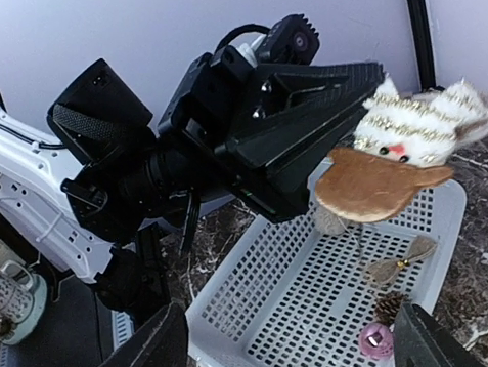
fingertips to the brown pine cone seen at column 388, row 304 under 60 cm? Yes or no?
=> Yes
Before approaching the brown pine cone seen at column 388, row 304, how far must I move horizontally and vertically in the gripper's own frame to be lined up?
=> 12.0 cm to the right, 25.5 cm down
